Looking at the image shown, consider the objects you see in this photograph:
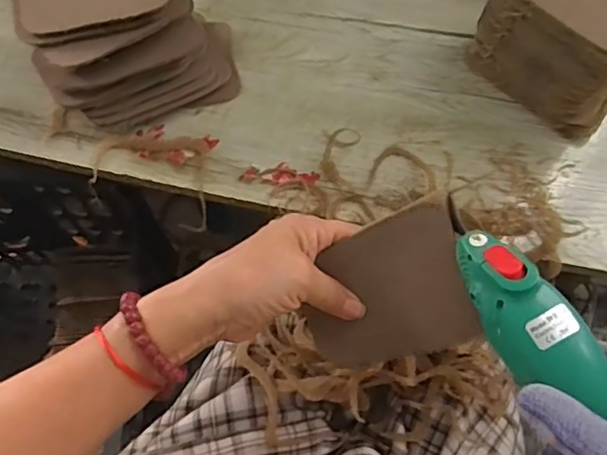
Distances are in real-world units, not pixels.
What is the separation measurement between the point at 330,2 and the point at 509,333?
1.359 feet

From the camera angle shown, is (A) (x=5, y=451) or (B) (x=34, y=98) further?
(B) (x=34, y=98)

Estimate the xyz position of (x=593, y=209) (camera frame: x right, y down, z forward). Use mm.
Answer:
(251, -16, 491)

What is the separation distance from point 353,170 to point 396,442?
22.8 cm

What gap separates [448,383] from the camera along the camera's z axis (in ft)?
1.439

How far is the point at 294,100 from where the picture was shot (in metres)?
0.535

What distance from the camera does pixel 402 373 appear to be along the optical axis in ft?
1.376

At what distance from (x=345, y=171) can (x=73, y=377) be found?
285mm

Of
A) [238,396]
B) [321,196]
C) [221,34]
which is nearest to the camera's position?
[238,396]

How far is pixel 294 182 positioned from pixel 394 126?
0.354 ft

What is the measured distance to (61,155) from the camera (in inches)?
20.14

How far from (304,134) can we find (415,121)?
10.2 centimetres

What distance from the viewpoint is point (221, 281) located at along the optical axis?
1.070 feet

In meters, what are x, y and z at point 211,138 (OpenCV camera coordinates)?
(-0.080, -0.079, 0.522)

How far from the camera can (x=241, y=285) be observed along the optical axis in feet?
1.070

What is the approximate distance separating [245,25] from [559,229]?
0.349 metres

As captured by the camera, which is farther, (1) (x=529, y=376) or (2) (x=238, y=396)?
(2) (x=238, y=396)

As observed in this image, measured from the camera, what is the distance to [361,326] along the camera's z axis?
381 mm

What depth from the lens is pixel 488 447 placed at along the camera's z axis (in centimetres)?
43.6

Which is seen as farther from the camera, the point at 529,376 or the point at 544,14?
the point at 544,14

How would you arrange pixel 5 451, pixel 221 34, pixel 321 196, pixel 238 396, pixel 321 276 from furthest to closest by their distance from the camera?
pixel 221 34 → pixel 321 196 → pixel 238 396 → pixel 321 276 → pixel 5 451

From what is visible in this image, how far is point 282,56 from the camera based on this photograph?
1.830ft

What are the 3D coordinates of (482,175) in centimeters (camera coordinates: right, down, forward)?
(15.7, -4.5, 50.2)
